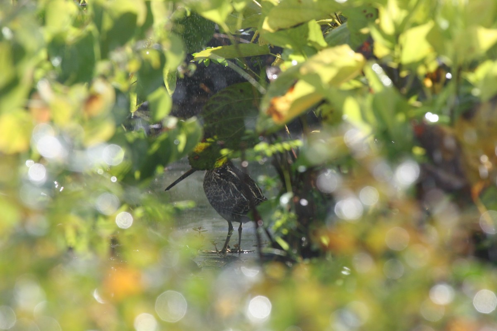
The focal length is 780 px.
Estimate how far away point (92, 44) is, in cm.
94.6
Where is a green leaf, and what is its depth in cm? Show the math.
Pixel: (308, 85)
Endpoints: (257, 122), (355, 52)
Apparent size = √((355 − 257)² + (122 − 52)²) = 120 px
Physical size ≈ 14.7 cm
Depth = focal length × physical size / apparent size = 780 × 14.7 / 120 = 95.5 cm
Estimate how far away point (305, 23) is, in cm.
105.6
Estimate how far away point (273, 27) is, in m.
1.048
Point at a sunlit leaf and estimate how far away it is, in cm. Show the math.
Pixel: (232, 51)
Endpoints: (193, 55), (268, 49)
Apparent size = √((268 − 193)² + (55 − 49)²) = 75 px
Physical size ≈ 11.5 cm
Depth = focal length × physical size / apparent size = 780 × 11.5 / 75 = 119.6 cm
